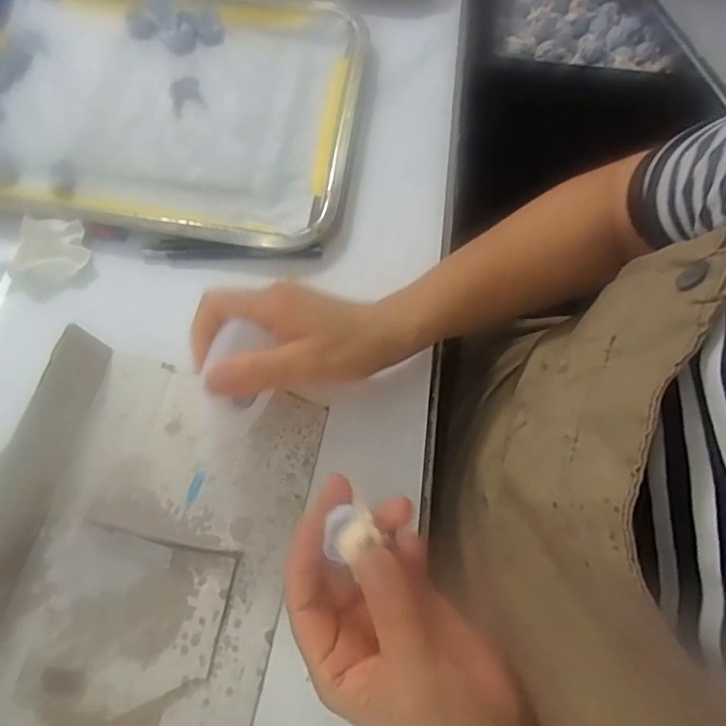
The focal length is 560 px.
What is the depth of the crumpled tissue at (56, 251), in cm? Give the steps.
Edge pixels: (13, 256), (92, 256)
Physical size: about 5.8 cm
Apparent size = 92 - 13 = 79 px
Depth = focal length * physical size / apparent size = 560 * 5.8 / 79 = 41.1 cm
